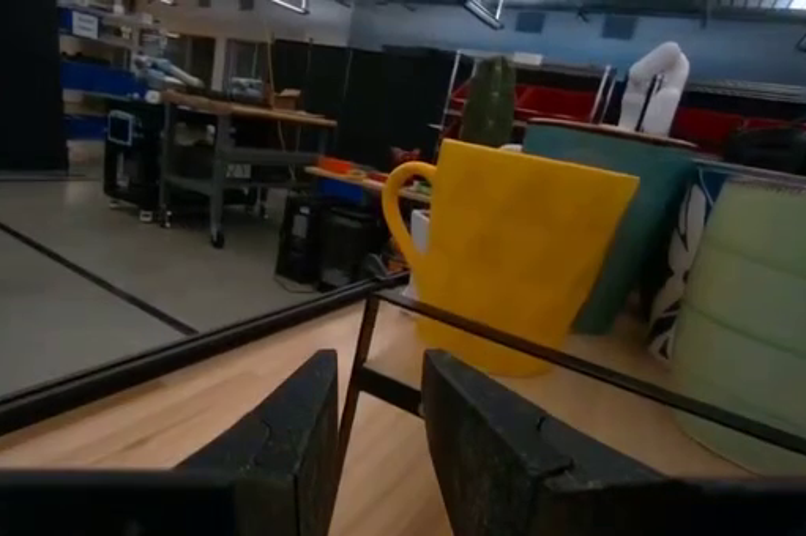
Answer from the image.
the mug @ (529,210) alignment move from the gripper's centerline	right by 65 millimetres; up by 15 millimetres
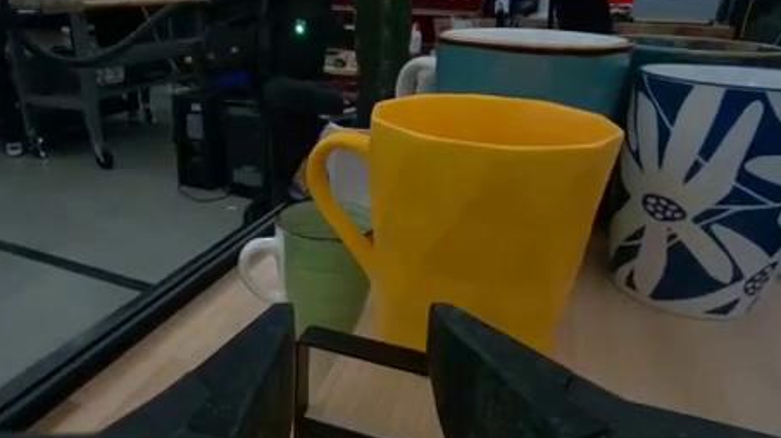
the blue-and-white mug @ (742,133) alignment move from the gripper's centerline	right by 156 millimetres; up by 19 millimetres
